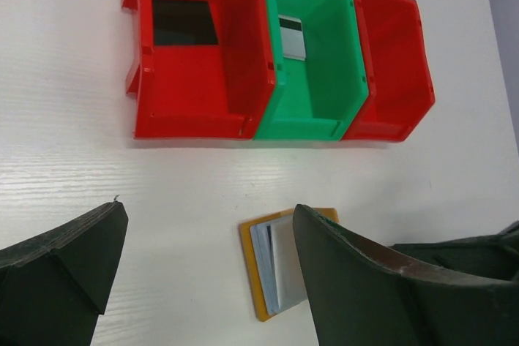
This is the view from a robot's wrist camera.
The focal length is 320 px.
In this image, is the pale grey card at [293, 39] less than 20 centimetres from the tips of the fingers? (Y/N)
N

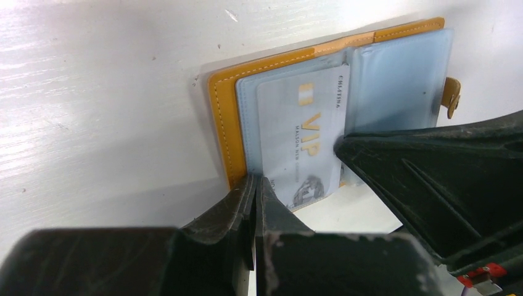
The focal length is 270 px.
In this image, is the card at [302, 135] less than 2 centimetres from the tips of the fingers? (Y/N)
N

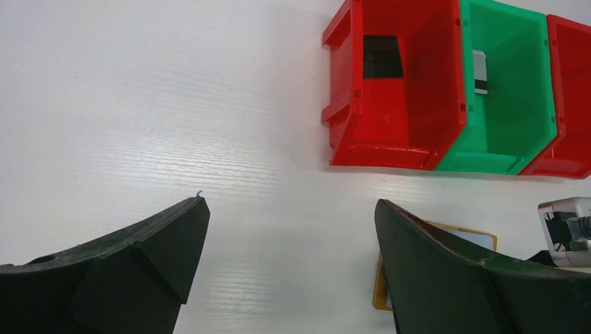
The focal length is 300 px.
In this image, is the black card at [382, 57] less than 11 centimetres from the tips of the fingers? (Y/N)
N

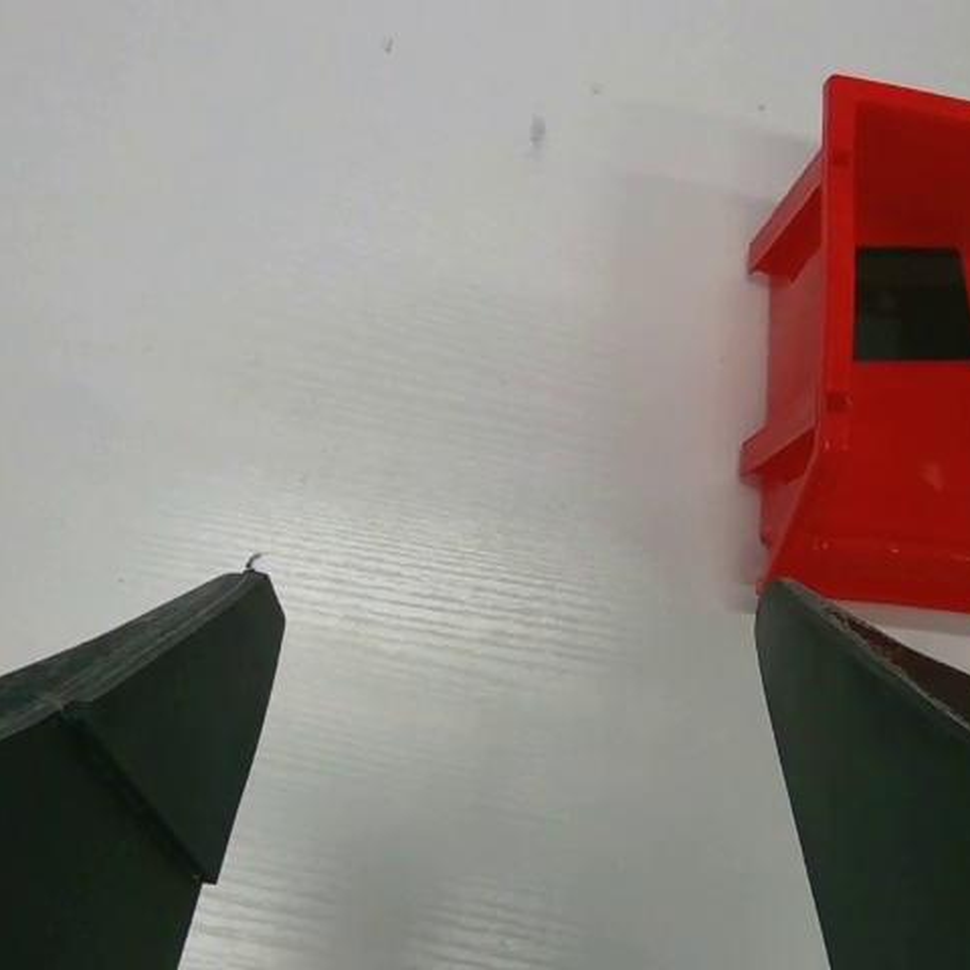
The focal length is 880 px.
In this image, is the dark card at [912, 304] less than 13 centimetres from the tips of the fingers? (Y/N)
N

